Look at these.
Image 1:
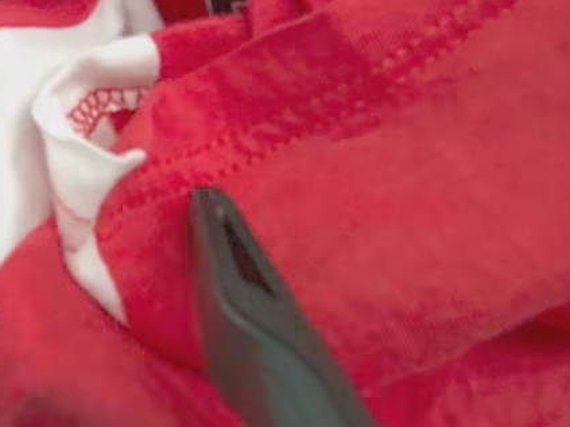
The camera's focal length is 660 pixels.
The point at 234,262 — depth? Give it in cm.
9
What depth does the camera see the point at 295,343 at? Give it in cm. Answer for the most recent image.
8
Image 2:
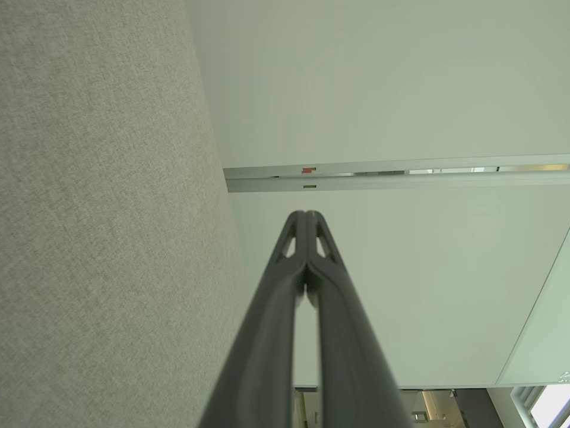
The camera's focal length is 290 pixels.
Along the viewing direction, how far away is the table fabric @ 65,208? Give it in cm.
17
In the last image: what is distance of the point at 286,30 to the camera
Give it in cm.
60
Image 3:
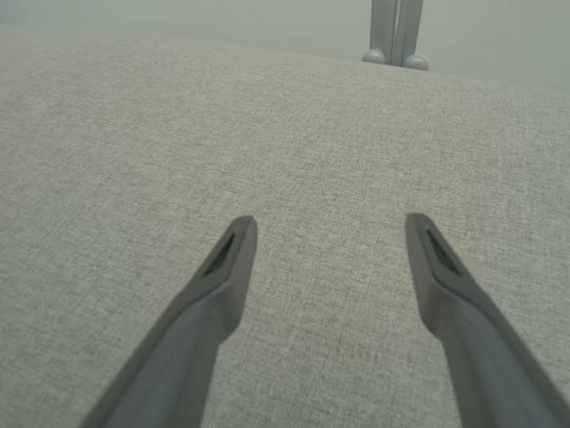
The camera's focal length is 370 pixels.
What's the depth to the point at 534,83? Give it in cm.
52
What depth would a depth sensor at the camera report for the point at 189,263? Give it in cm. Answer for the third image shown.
18
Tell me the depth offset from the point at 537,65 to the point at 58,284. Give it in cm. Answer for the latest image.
-32
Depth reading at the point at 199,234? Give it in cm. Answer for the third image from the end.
10
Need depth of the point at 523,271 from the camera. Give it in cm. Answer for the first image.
11
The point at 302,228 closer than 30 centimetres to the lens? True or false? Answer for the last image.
true
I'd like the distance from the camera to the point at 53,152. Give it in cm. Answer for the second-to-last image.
16
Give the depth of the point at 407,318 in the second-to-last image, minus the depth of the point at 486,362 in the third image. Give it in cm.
94
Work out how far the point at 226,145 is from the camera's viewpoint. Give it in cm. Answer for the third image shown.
24
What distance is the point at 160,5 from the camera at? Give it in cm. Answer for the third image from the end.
13
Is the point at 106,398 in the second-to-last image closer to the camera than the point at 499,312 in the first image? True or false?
false
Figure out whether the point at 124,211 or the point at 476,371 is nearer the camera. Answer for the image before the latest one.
point at 124,211
